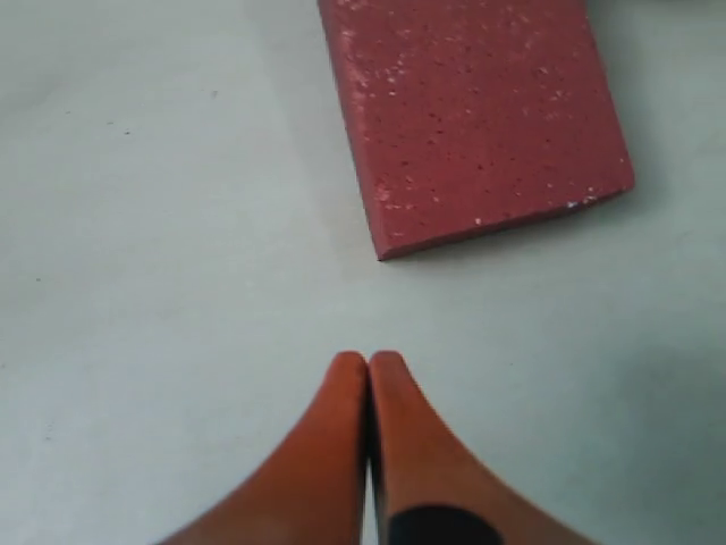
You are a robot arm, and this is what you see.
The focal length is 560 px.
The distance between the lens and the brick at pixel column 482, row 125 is 26 cm.
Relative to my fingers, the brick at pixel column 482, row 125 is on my right.
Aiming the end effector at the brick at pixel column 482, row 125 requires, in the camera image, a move up.
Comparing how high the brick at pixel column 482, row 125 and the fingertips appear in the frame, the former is higher.
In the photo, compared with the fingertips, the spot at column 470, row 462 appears lower.
